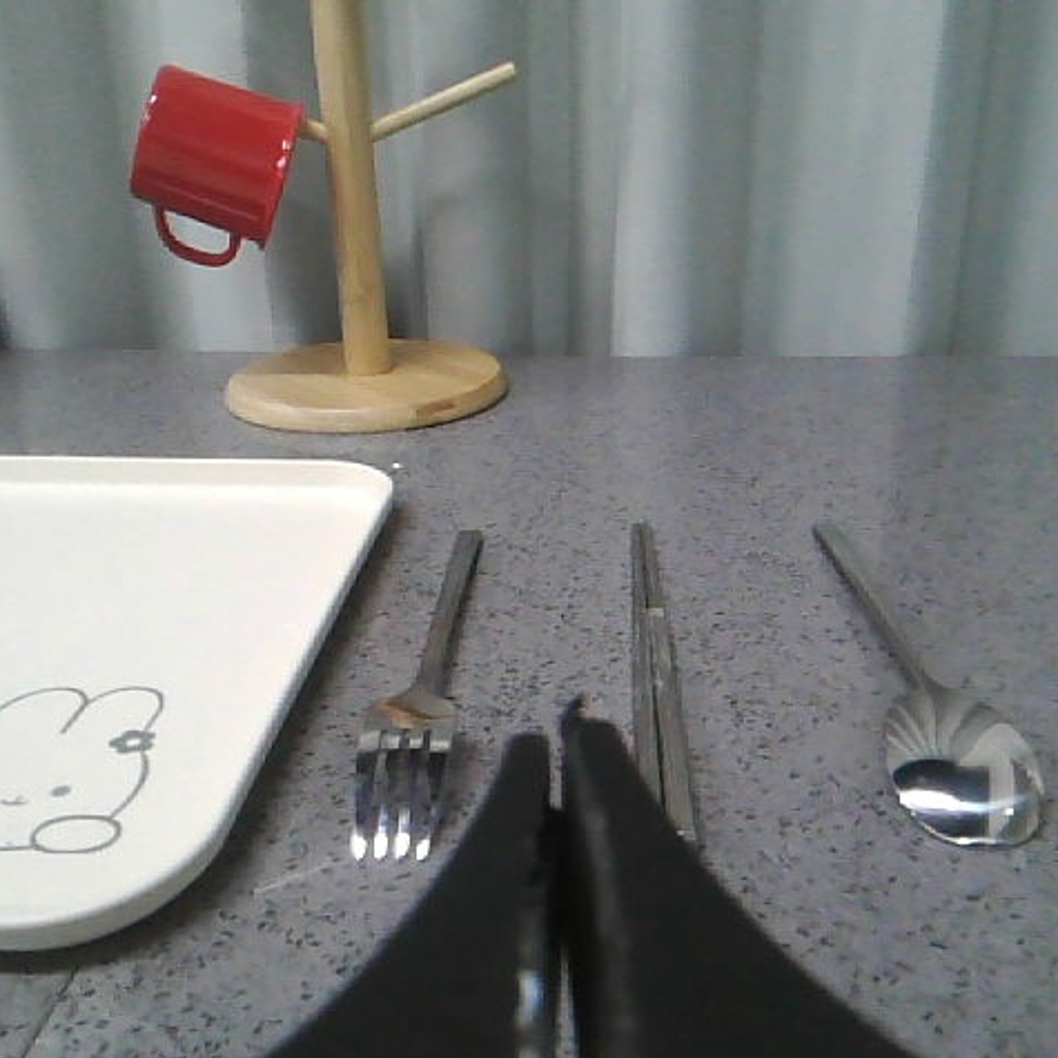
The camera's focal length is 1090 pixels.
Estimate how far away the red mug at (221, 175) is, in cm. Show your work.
Actual size ≈ 6.7 cm
Endpoints: (134, 149), (279, 193)
Size in pixels = √((279 - 134)² + (193 - 149)²) = 152 px
Distance from the camera = focal length · actual size / size in pixels = 1090 · 6.7 / 152 = 48.0 cm
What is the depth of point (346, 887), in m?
0.24
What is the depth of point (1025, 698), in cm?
31.4
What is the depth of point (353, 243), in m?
0.56
